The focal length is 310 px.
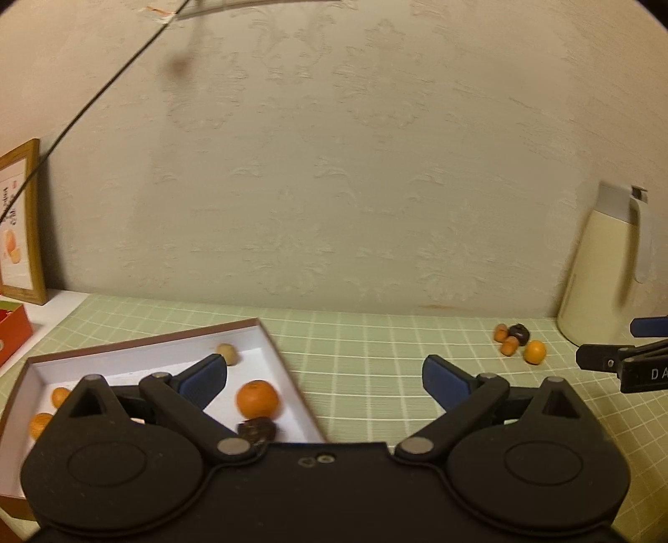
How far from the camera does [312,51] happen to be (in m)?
0.35

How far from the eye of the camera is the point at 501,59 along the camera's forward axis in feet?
1.07

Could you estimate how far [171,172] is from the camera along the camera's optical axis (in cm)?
42.6

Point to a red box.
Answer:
[13, 334]

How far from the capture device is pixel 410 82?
1.182ft

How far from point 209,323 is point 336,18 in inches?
19.09

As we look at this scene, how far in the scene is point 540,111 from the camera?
0.35 meters

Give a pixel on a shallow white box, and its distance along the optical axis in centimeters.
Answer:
(125,359), 31.1 centimeters

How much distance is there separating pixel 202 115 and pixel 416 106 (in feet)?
1.02

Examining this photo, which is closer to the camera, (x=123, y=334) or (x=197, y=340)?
(x=197, y=340)

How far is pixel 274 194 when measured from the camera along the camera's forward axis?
0.44 meters

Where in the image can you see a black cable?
(92, 100)

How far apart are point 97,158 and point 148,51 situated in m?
0.21

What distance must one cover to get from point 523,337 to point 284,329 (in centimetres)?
35.1

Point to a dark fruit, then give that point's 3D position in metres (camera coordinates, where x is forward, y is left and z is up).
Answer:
[257, 430], at (0.240, 0.060, -0.125)

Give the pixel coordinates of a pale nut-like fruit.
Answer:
[228, 353]

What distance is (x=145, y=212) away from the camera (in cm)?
45.3

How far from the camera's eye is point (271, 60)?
0.36m

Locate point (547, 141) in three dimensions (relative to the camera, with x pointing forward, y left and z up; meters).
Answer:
(0.368, -0.352, 0.227)

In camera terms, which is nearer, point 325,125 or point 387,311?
point 325,125

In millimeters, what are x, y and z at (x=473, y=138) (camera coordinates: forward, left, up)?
(384, -213, 213)

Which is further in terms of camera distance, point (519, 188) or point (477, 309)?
point (477, 309)
